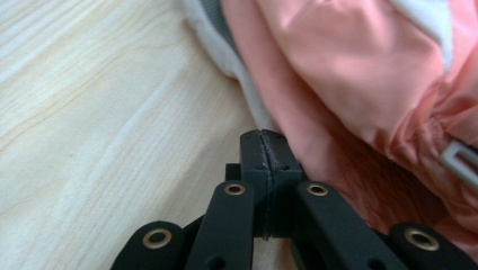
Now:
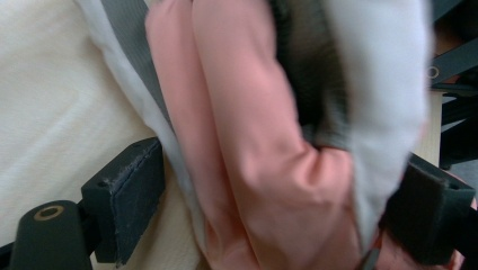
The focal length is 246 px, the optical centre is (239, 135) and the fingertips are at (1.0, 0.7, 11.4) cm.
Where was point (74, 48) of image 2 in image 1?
[172, 34]
